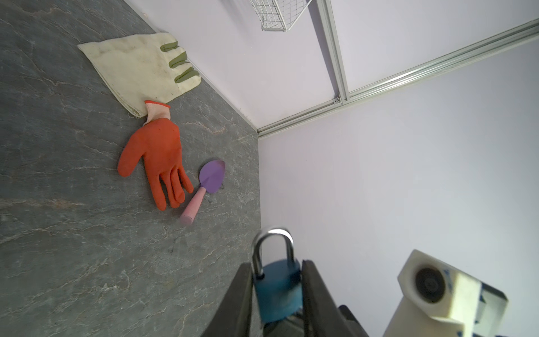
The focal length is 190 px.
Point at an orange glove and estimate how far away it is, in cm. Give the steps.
Pixel: (154, 143)
Endpoints: (118, 165), (181, 149)
Span in the image = √((181 - 118)² + (165 - 149)²) = 65 px
Actual span ≈ 11.8 cm
Distance from the camera = focal length × actual span / span in the image = 190 × 11.8 / 65 = 34.5 cm
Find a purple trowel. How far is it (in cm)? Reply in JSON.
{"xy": [212, 172], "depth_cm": 50.9}
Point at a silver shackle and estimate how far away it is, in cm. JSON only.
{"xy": [264, 233], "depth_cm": 8.9}
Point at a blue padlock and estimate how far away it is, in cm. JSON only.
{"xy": [276, 279], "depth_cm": 8.6}
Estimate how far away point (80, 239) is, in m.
0.26
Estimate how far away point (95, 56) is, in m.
0.32
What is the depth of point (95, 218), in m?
0.28
